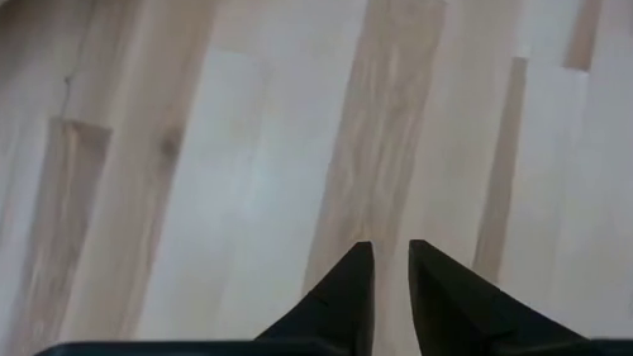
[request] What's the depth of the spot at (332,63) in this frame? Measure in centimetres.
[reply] about 24.2 cm
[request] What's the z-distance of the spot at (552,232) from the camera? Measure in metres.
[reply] about 0.218 m
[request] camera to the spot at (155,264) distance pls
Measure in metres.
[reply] about 0.243 m
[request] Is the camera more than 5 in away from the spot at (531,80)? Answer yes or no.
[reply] yes
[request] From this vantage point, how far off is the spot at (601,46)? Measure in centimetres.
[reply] about 22.5 cm
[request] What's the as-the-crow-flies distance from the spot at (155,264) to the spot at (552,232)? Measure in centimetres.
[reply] about 22.7 cm
